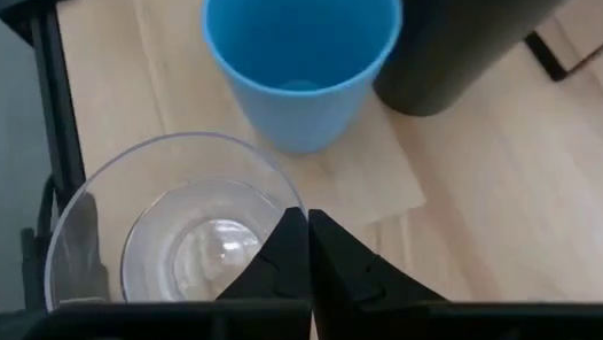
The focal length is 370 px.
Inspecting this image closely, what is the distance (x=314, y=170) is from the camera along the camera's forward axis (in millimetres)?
234

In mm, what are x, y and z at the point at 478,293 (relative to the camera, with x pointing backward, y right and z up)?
(-213, 97, -68)

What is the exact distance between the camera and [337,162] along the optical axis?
0.773 feet

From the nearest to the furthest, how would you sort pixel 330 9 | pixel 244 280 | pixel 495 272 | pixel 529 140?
pixel 244 280 → pixel 330 9 → pixel 495 272 → pixel 529 140

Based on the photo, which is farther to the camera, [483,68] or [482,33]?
[483,68]

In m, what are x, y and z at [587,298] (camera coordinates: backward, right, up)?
(-0.214, 0.155, -0.069)

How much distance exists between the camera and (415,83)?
20.4 cm

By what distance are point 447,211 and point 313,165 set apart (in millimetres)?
84

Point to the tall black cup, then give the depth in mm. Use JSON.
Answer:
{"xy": [476, 20], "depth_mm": 146}

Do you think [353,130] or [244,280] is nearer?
[244,280]

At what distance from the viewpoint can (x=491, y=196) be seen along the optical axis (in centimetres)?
23.0

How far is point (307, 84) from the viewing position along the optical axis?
0.245 meters

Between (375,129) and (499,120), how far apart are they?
0.264 feet

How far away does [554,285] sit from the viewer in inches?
8.47

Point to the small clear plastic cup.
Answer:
[171, 237]

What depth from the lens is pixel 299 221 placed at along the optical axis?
0.314 ft

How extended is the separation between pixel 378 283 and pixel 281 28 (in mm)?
165

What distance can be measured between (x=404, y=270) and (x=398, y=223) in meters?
0.027

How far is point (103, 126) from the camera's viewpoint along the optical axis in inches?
9.43

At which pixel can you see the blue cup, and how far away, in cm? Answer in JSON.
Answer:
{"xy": [303, 30], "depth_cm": 20.0}
